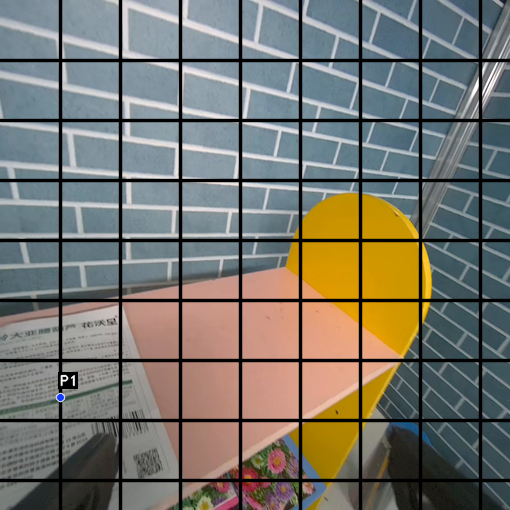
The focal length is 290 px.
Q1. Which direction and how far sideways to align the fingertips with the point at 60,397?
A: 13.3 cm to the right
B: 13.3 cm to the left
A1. B

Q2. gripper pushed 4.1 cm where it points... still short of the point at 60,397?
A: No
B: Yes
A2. B

